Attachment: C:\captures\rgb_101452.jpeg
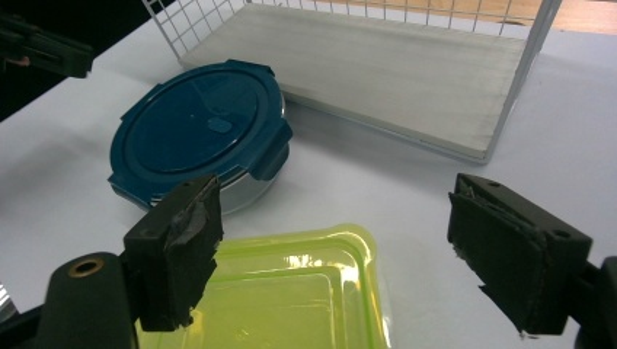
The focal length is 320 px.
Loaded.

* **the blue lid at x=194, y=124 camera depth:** 0.251 meters
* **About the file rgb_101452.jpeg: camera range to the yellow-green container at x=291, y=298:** 0.179 meters
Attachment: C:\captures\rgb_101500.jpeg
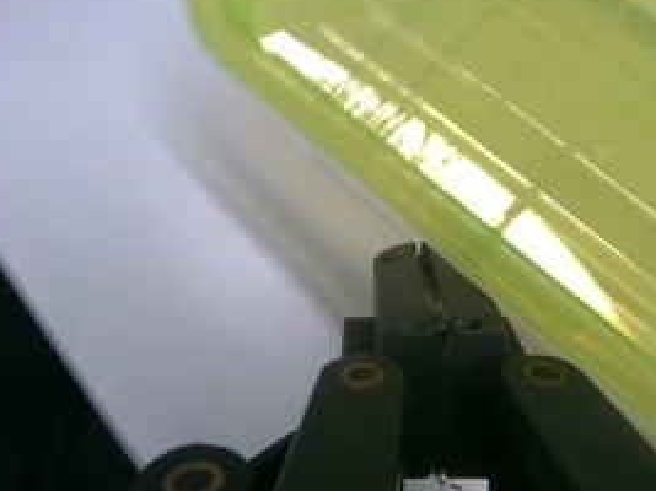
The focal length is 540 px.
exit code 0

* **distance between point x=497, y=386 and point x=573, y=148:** 0.104 meters
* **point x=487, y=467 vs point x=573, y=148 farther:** point x=573, y=148
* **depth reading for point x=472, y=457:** 0.076 meters
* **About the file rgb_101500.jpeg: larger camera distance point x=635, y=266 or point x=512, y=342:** point x=635, y=266
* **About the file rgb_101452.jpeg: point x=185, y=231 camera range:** 0.075 meters
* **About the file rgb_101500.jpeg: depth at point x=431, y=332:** 0.078 meters
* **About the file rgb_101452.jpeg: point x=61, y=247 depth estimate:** 0.294 meters
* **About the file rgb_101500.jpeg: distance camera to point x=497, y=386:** 0.071 meters
